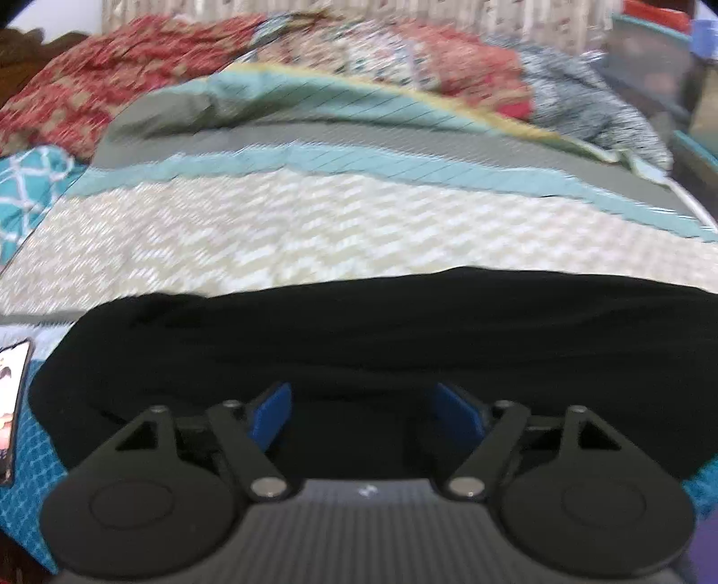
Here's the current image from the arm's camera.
At what distance from the camera does point 514,363 appear, in millimetres?
About 212 millimeters
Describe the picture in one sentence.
A gripper with blue-padded fingers faces a black piece of fabric spread over patterned cloths, with more colourful fabrics behind it and a phone at the left edge.
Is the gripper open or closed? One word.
Open
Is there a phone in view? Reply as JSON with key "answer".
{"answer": "yes"}
camera to the bedspread at 269,225 distance pls
In millimetres, please.
About 324 millimeters
how far is it the black pants at 381,340 to the bedspread at 269,225
In millimetres, please.
About 187 millimeters
